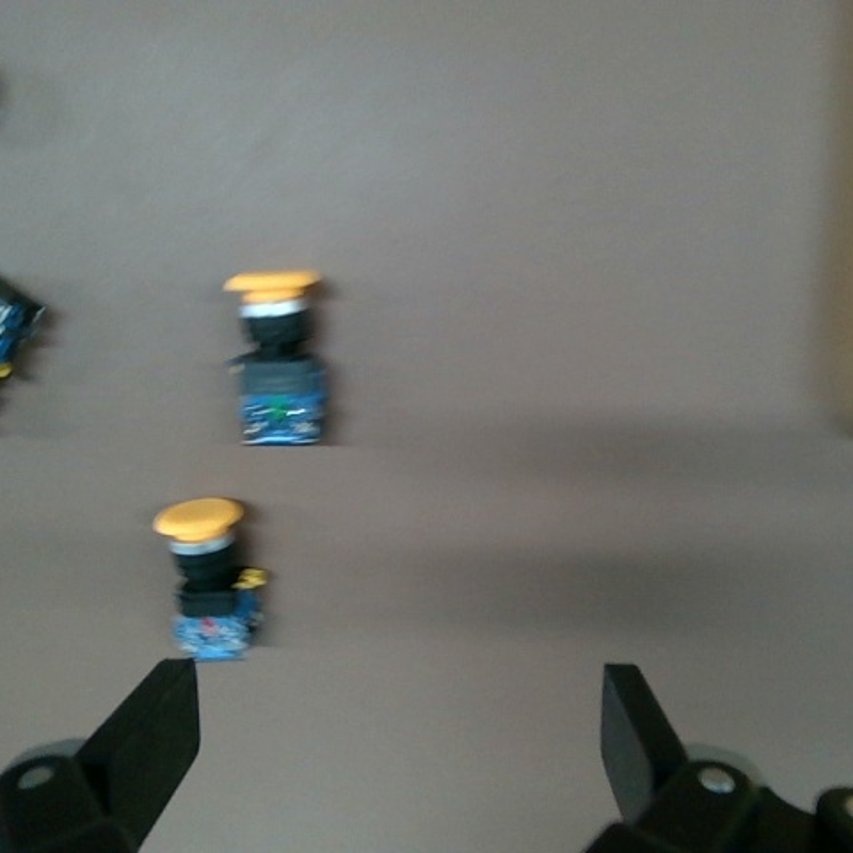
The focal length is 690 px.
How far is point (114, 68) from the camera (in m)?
0.316
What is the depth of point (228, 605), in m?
0.343
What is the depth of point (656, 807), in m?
0.100
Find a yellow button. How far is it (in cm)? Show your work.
Pixel: (205, 519)
Edges: (153, 528), (243, 513)
Size in pixels = √((243 - 153)² + (528 - 513)²) = 91 px
Actual size ≈ 4.2 cm
Depth = focal length × actual size / size in pixels = 690 × 4.2 / 91 = 31.8 cm
